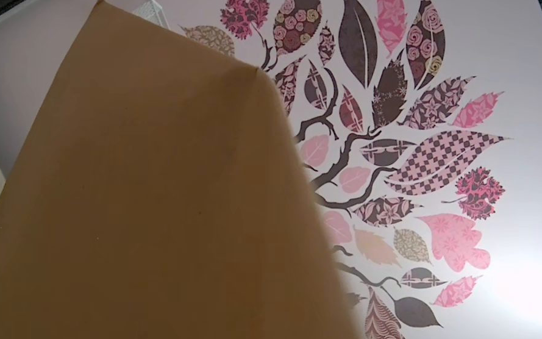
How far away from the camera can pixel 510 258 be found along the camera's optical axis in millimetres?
743

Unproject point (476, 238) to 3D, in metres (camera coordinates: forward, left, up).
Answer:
(0.744, -0.365, -0.120)

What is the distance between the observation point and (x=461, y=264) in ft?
2.445

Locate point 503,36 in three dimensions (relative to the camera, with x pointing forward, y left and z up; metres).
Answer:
(0.738, -0.385, 0.202)

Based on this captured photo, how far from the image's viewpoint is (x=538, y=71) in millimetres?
737

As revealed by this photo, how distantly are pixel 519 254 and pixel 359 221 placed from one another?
0.287 m

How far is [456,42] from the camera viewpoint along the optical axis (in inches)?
29.15

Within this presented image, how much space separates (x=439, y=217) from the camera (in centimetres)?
74.5

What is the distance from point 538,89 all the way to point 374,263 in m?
0.384

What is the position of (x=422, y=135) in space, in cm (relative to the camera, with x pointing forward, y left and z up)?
(74.3, -26.1, 5.0)

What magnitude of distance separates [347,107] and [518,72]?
287 millimetres

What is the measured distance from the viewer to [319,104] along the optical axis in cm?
74.5

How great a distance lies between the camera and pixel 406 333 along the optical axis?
0.748 meters

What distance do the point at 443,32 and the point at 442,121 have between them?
13.8cm

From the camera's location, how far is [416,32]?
2.433 feet

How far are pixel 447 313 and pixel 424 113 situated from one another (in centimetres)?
34.3

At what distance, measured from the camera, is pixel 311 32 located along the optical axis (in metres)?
0.745

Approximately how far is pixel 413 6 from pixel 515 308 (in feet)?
1.743
